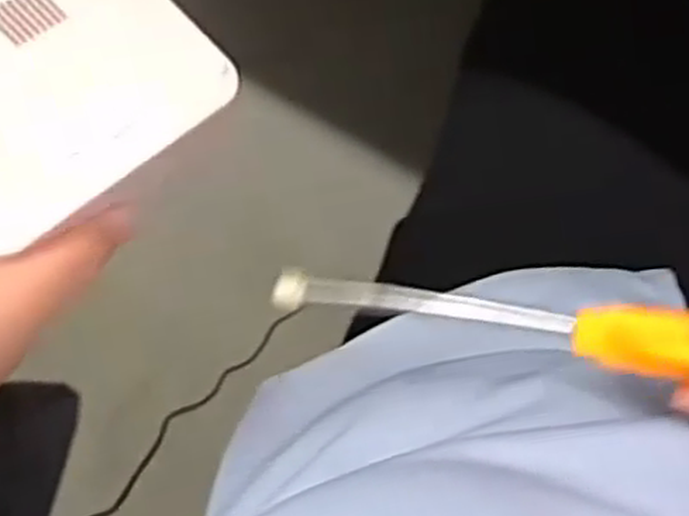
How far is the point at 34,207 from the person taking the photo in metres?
0.360

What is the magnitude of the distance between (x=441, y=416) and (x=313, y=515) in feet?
0.267

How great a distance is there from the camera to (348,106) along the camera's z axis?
110.4 cm

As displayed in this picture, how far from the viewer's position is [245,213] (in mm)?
1101

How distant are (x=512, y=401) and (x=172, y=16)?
21.0 cm

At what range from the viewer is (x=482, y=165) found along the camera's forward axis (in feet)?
1.830

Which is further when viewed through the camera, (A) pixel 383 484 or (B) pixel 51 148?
(B) pixel 51 148

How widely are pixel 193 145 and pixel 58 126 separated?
70.4 centimetres

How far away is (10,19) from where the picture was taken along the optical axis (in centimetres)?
37.9

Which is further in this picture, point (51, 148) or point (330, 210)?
point (330, 210)

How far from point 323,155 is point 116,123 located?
74.9 cm

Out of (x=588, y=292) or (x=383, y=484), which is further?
(x=588, y=292)

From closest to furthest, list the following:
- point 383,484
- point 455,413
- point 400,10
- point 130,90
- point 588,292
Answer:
point 383,484
point 455,413
point 130,90
point 588,292
point 400,10

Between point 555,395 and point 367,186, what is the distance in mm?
811

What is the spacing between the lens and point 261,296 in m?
1.117

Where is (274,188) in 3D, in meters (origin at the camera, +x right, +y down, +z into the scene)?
(-0.079, -0.083, 1.109)

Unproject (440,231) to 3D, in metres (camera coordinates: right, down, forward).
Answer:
(0.061, -0.016, 0.562)

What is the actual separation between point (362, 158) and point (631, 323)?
87.9cm

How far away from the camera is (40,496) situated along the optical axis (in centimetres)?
39.2

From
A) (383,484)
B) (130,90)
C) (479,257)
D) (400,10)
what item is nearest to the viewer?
(383,484)

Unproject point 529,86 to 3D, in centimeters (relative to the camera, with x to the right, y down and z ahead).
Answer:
(11.5, -10.6, 55.2)

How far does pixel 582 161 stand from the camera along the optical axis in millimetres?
535

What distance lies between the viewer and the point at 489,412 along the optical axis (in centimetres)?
33.8
